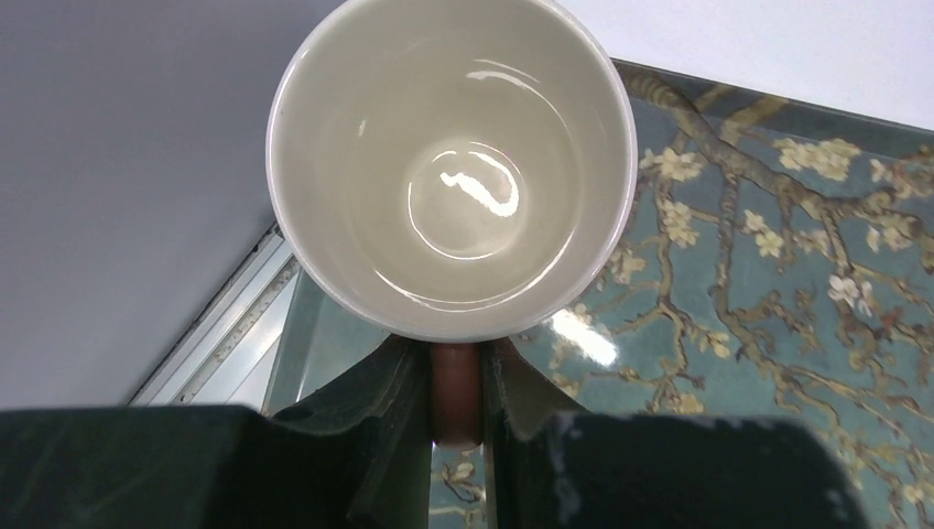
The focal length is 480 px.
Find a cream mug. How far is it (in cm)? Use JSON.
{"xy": [452, 154], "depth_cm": 13.6}
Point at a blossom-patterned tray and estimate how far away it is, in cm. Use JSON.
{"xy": [753, 311], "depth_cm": 25.8}
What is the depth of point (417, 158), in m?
0.134
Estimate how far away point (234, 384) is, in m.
0.281
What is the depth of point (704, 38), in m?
0.277
